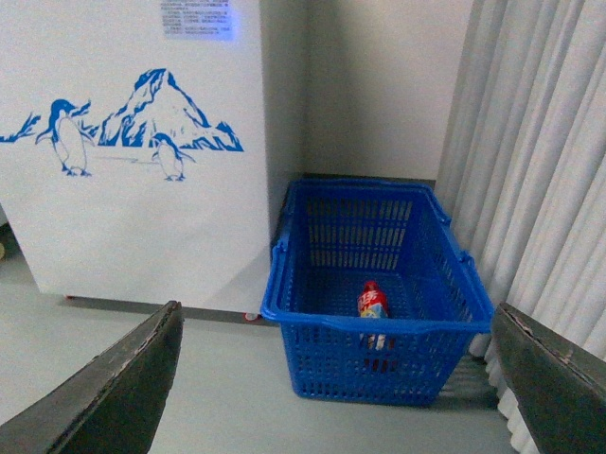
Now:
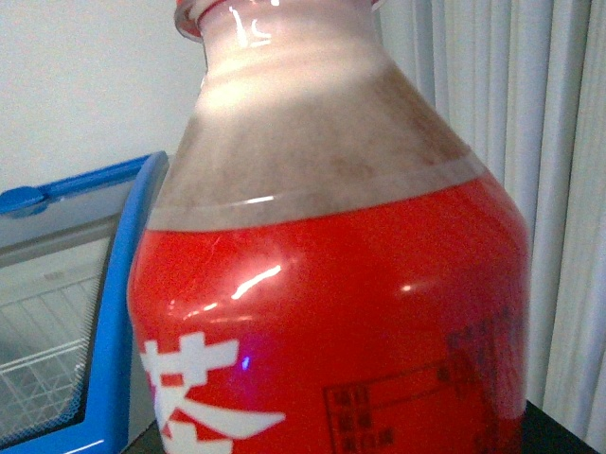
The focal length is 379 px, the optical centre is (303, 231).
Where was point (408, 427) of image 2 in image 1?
out of view
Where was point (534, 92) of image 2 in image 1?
out of view
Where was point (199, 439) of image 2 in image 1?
out of view
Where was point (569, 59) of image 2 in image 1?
out of view
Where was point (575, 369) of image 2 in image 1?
out of view
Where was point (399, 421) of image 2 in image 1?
out of view
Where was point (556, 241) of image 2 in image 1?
out of view
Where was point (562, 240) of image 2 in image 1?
out of view
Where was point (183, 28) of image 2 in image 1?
out of view
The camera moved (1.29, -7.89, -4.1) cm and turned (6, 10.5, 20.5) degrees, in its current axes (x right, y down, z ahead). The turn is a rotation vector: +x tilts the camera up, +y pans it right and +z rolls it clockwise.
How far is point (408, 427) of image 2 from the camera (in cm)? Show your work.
Match in image 1: out of view, so can't triangulate
Depth ~ 6.1 cm
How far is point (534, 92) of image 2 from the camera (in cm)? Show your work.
Match in image 1: out of view, so can't triangulate
Depth ~ 35.2 cm
